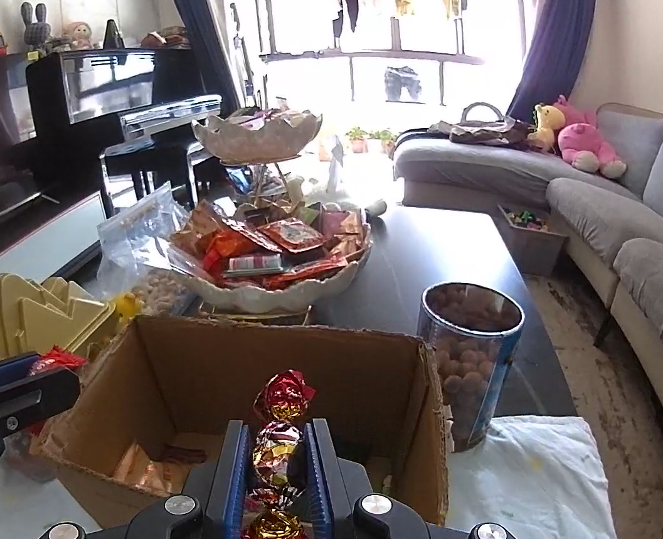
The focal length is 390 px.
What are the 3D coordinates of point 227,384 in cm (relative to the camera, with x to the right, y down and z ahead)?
(-8.5, 9.5, 30.1)

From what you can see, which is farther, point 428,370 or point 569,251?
point 569,251

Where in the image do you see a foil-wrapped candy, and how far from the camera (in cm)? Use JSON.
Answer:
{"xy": [278, 459], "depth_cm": 10.0}

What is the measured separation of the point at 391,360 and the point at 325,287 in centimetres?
18.1

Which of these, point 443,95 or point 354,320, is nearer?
point 354,320

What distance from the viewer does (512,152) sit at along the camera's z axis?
1.767 meters

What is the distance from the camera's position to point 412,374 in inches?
10.76

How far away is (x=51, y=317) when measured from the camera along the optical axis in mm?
312

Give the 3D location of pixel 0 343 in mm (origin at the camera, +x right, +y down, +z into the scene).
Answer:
(-309, 58, 261)

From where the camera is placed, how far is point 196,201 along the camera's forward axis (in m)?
1.956

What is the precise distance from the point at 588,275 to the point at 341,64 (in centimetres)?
340.8

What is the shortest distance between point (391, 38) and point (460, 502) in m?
4.170

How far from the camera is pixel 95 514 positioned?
0.611 ft

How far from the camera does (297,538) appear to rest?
0.095 meters

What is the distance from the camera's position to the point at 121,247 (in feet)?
1.593

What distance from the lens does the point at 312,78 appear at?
3818 millimetres

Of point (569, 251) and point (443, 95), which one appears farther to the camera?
point (443, 95)

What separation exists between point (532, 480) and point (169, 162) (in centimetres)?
205.0
